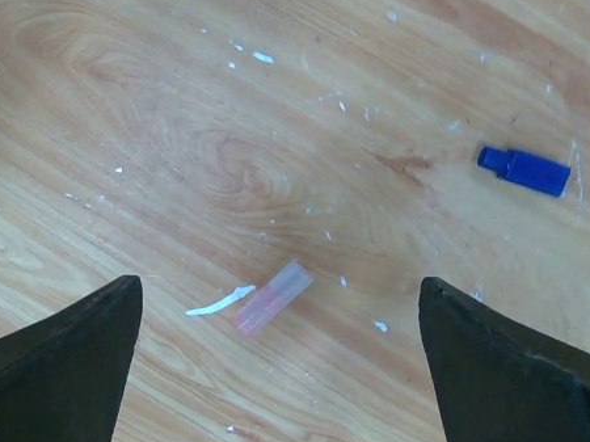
Which side of the fingers is the pale pink pen cap on, and how far over? Report lengths in cm. -> Right: 1.0 cm
